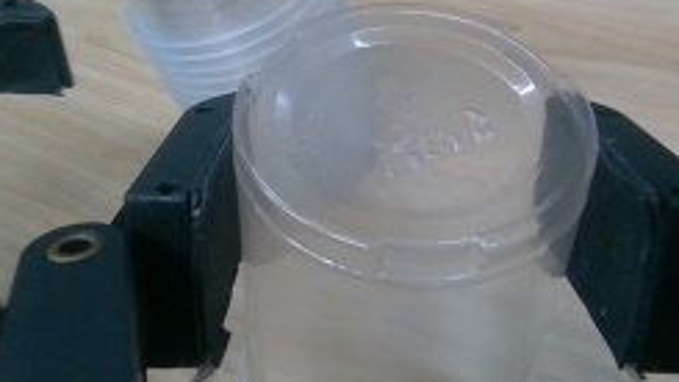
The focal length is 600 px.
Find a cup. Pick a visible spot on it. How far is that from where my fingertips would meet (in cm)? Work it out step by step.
Where the fingertips would meet: pixel (384, 148), depth ≈ 11.2 cm
Cup: pixel (414, 131), depth ≈ 8.8 cm
Ahead = object depth - fingertip depth = 8.8 - 11.2 = -2.4 cm
Right of the fingertips ≈ 0.2 cm
Down from the fingertips ≈ -0.4 cm
Total distance = sqrt(ahead^2 + right^2 + down^2) = sqrt((-2.4)^2 + 0.2^2 + (-0.4)^2) = 2.4 cm
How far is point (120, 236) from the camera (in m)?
0.069
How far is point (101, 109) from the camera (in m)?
0.312
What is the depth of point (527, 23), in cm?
27.7
